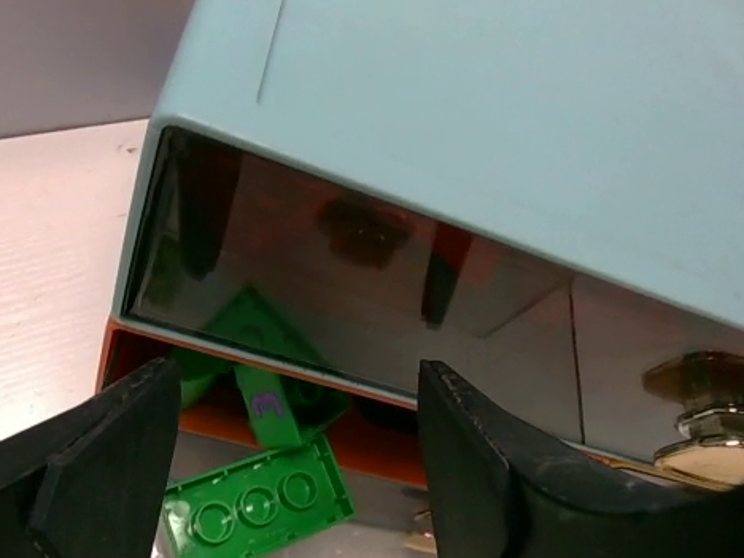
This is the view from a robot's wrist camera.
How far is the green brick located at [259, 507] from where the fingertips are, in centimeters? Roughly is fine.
roughly 8 centimeters

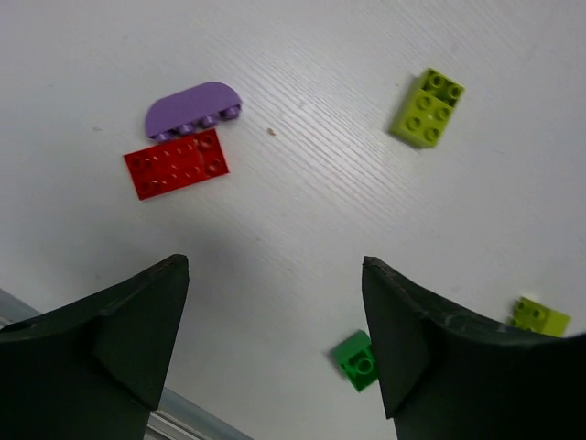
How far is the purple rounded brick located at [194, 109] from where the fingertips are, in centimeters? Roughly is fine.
roughly 13 centimeters

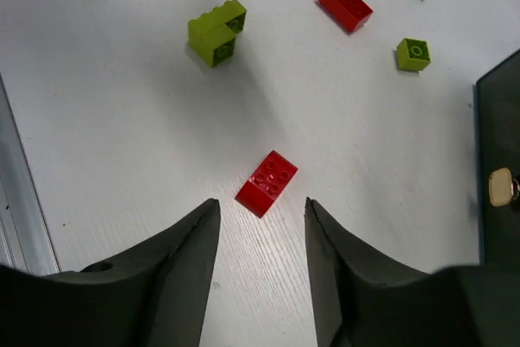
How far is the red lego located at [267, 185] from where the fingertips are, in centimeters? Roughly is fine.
roughly 16 centimeters

